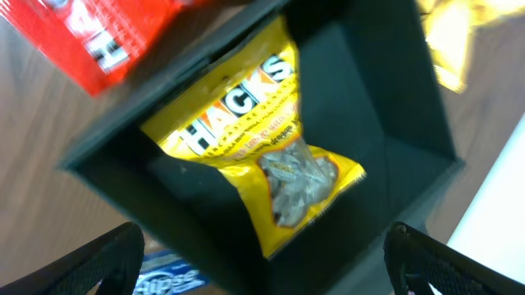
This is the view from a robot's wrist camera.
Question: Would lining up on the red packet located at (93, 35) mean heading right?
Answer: Nope.

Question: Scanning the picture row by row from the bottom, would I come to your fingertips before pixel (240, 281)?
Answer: Nope.

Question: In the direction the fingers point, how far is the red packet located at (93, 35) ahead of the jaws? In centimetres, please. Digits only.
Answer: 8.2

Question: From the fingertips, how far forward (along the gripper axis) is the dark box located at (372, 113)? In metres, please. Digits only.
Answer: 0.181

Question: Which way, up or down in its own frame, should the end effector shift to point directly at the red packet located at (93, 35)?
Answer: up

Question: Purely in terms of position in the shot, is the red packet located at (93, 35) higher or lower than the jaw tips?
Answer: Higher.

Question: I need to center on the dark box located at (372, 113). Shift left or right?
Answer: right

